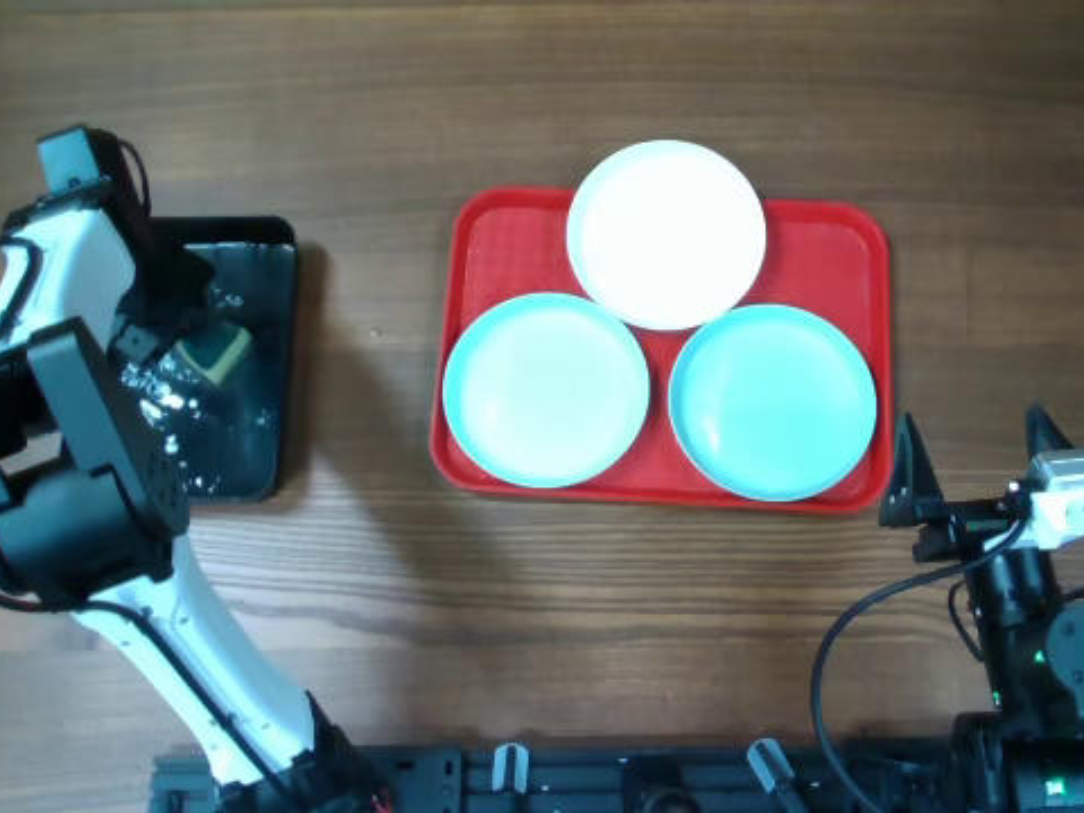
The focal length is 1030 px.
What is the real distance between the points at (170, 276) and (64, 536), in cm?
34.9
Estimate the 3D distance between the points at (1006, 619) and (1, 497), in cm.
58.9
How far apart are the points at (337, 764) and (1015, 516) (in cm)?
48.3
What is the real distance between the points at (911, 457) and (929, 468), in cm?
1.7
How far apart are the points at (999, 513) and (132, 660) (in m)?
0.541
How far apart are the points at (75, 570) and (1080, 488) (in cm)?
62.2
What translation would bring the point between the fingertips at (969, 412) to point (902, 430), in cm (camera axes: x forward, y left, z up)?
-0.9, 5.2, -1.3
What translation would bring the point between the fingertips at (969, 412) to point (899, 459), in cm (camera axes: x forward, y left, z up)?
-1.0, 5.3, -3.4
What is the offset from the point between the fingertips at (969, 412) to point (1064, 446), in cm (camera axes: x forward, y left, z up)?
-2.6, -5.7, -2.3
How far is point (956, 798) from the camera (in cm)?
71.9
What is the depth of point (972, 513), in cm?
67.8
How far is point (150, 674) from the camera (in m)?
0.591
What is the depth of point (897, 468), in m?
0.733
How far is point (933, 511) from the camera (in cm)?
68.1
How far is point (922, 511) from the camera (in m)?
0.677
